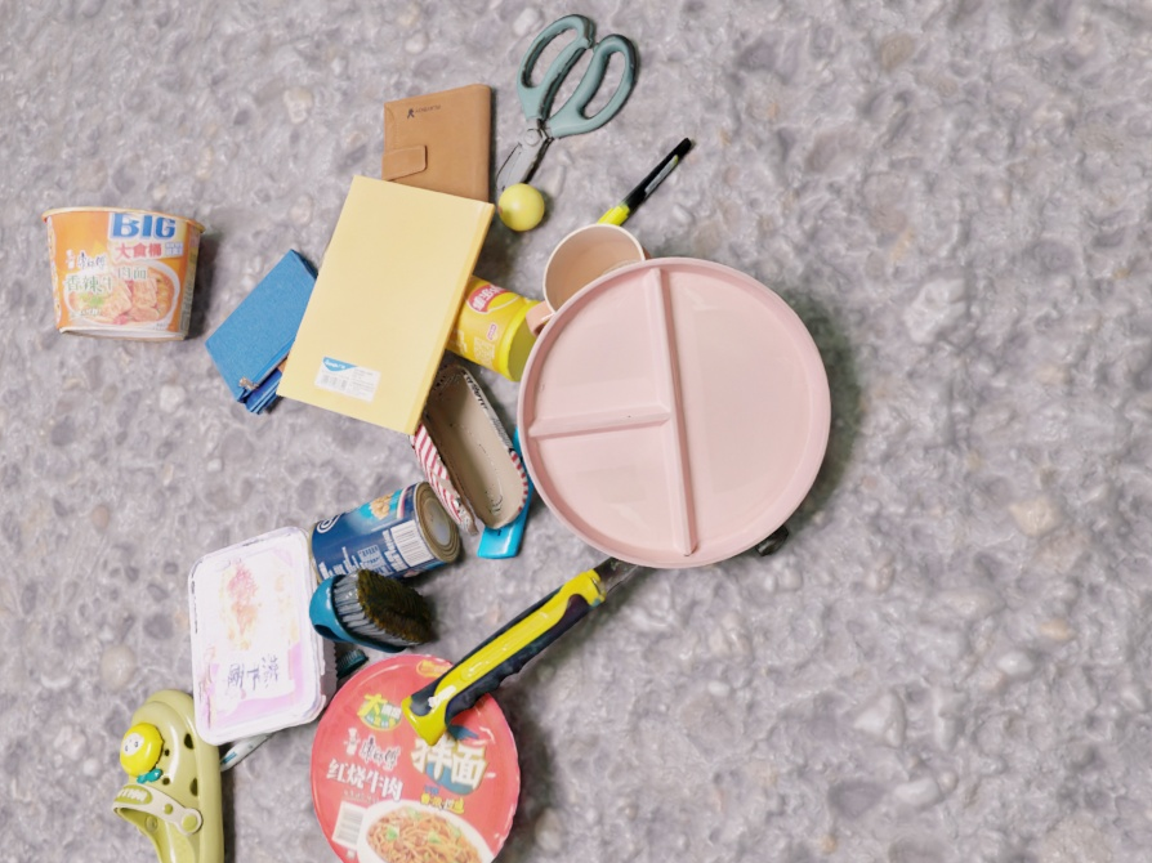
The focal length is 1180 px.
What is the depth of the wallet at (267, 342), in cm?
112.1
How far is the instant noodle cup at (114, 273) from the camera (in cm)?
114.2
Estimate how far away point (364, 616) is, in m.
0.951
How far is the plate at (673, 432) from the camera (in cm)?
87.9
